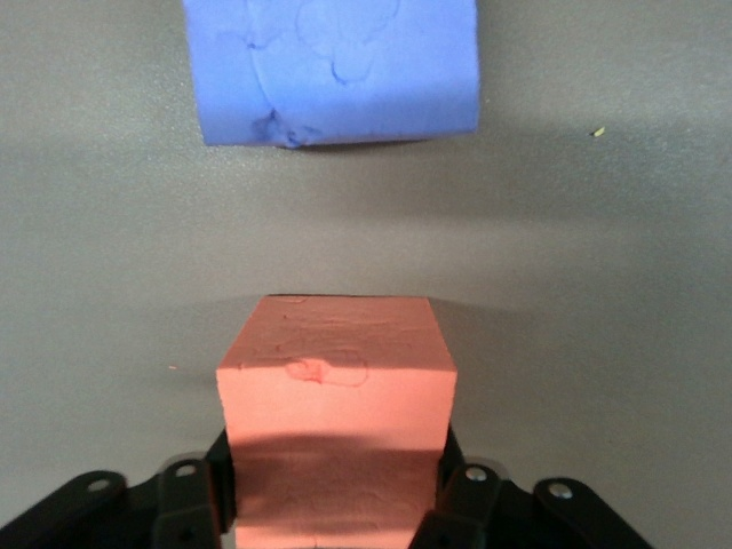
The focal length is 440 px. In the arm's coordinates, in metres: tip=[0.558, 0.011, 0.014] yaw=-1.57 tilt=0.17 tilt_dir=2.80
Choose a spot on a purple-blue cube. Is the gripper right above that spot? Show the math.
Purple-blue cube: pixel (333, 70)
Spot straight below the gripper: (341, 447)
Error right in the image ≈ 0.007 m
Error up in the image ≈ 0.120 m
Image right, in the arm's axes = (cos(yaw), sin(yaw)) = (cos(-1.57), sin(-1.57)) = (0.001, -1.000)
Image up, in the arm's axes = (-sin(yaw), cos(yaw)) = (1.000, 0.001)
Move = error right * image right + error up * image up = 0.007 * (0.001, -1.000) + 0.120 * (1.000, 0.001) = (0.120, -0.007) m
New position = tip + move = (0.558, 0.011) + (0.120, -0.007) = (0.678, 0.004) m
Length of the move = sqrt(0.120^2 + (-0.007)^2) = 0.120 m
Lined up (within 0.02 m)? 0.120 >= 0.02, so no
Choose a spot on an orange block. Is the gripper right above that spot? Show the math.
Orange block: pixel (335, 388)
Spot straight below the gripper: (341, 447)
Error right in the image ≈ 0.005 m
Error up in the image ≈ 0.045 m
Image right, in the arm's axes = (cos(yaw), sin(yaw)) = (cos(-1.57), sin(-1.57)) = (0.001, -1.000)
Image up, in the arm's axes = (-sin(yaw), cos(yaw)) = (1.000, 0.001)
Move = error right * image right + error up * image up = 0.005 * (0.001, -1.000) + 0.045 * (1.000, 0.001) = (0.045, -0.005) m
New position = tip + move = (0.558, 0.011) + (0.045, -0.005) = (0.603, 0.006) m
Length of the move = sqrt(0.045^2 + (-0.005)^2) = 0.045 m
Lined up (within 0.02 m)? 0.045 >= 0.02, so no
